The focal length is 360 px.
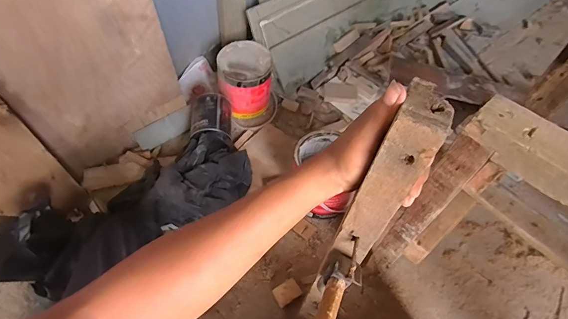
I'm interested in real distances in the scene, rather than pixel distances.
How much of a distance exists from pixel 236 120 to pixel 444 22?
2.787 ft

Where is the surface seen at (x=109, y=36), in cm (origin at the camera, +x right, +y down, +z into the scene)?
(-38.3, -27.0, 74.7)

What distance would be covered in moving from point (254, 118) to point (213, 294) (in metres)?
0.774

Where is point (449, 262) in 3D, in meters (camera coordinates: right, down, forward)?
(0.367, 0.232, 0.834)

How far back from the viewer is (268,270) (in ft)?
2.597

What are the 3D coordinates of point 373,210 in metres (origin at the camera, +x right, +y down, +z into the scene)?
(0.082, 0.048, 0.340)

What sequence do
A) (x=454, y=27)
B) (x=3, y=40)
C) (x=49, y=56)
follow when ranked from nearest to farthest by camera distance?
(x=3, y=40) → (x=49, y=56) → (x=454, y=27)

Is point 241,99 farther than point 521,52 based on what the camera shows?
No

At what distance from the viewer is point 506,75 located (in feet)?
4.003

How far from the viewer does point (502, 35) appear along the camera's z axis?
1361mm

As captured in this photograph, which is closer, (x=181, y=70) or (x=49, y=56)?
(x=49, y=56)

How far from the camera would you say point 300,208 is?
342 mm

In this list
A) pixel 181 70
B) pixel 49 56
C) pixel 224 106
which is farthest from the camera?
pixel 181 70

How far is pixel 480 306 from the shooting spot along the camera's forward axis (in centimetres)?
78.5

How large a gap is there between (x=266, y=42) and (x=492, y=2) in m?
0.996

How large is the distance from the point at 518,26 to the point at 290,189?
4.810ft

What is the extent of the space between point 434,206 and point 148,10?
700 mm

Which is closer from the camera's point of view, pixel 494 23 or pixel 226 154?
pixel 226 154

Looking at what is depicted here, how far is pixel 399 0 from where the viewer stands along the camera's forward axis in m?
1.296

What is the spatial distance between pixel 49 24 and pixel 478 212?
1.038 m

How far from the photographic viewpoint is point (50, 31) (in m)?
0.659

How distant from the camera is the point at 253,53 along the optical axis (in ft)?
3.212

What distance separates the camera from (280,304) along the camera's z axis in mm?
739
